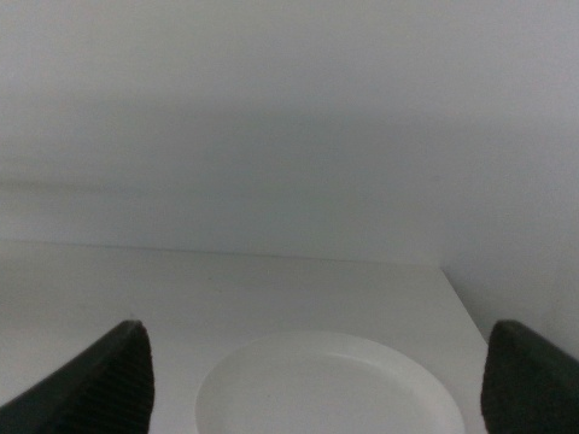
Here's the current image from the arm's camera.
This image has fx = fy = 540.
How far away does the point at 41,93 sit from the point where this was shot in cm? 61 cm
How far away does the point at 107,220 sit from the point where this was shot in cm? 66 cm
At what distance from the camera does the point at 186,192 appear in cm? 65 cm
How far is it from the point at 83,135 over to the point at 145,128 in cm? 7 cm
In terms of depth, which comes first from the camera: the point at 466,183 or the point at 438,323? The point at 438,323
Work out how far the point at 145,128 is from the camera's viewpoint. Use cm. 62 cm
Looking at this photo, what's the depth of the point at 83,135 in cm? 63 cm
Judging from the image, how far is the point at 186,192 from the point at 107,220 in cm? 10 cm
